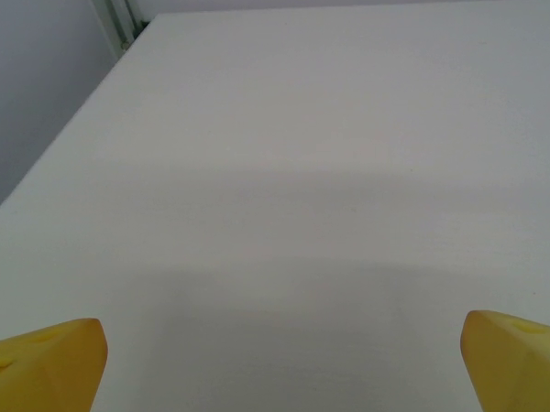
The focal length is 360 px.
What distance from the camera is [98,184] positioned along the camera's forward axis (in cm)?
24.7

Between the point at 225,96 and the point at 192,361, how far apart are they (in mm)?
222

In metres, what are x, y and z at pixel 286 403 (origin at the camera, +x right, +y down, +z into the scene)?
(0.005, 0.083, 0.151)

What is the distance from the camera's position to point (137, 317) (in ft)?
0.59

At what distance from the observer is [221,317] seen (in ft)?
0.58

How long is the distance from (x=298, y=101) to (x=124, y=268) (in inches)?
7.45

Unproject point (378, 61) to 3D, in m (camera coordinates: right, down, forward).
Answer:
(0.097, -0.135, 0.335)

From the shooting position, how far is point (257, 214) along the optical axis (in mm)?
221

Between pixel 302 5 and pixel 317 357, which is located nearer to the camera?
pixel 317 357

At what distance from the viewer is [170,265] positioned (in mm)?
199

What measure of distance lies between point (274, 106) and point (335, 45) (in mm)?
120

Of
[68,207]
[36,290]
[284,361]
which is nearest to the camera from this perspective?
[284,361]

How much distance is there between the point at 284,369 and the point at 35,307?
0.443ft

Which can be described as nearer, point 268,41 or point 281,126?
point 281,126

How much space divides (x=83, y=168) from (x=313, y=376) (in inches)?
8.40

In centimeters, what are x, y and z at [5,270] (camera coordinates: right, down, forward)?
(-15.6, 3.7, 20.3)

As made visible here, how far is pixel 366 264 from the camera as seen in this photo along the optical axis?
0.19 metres

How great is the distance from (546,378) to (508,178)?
197 millimetres

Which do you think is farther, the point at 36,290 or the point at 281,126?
the point at 281,126

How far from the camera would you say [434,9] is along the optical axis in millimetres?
405

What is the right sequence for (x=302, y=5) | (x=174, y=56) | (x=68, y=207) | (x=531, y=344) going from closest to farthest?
(x=531, y=344) < (x=68, y=207) < (x=174, y=56) < (x=302, y=5)

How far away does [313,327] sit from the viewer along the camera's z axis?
172mm

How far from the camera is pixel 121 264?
0.20m
